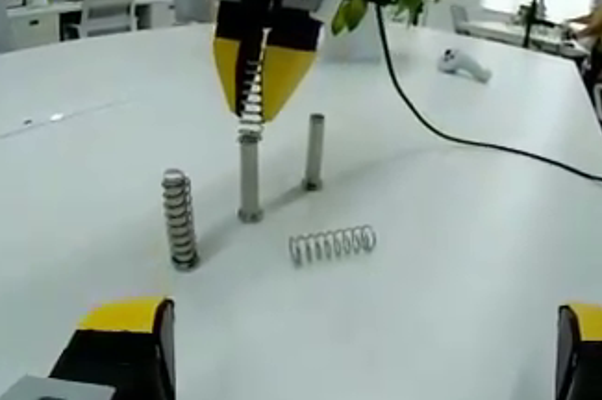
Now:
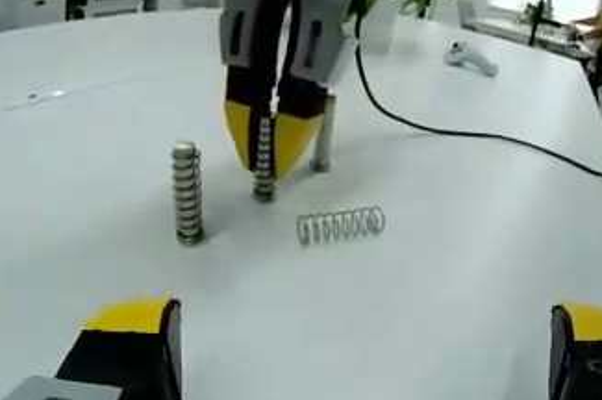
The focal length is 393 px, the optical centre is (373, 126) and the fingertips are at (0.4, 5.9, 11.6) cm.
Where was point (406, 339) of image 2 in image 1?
[402, 356]
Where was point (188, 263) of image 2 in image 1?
[182, 286]
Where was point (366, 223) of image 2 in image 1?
[357, 242]
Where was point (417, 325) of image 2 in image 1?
[413, 341]
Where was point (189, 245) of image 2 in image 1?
[184, 270]
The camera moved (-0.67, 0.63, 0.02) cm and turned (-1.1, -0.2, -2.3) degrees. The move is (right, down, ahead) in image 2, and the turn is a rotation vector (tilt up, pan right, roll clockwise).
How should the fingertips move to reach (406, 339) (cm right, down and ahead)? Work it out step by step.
Match in image 1: (402, 356)
Lens distortion: too large to triangulate
Depth by eye ≈ 16.0 cm
Right of the camera ≈ 1.5 cm
Down from the camera ≈ 9.7 cm
Offset = (right, down, depth) − fingertips = (1.5, 9.7, 16.0) − (0.4, 5.9, 11.6) = (1.1, 3.8, 4.4) cm
If I closed now, would that point be between the fingertips? no
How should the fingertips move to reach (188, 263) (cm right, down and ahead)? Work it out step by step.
Match in image 1: (182, 286)
Lens distortion: too large to triangulate
Depth by eye ≈ 17.8 cm
Right of the camera ≈ -9.6 cm
Down from the camera ≈ 7.1 cm
Offset = (right, down, depth) − fingertips = (-9.6, 7.1, 17.8) − (0.4, 5.9, 11.6) = (-10.0, 1.2, 6.2) cm
If I closed now, would that point be between the fingertips? no
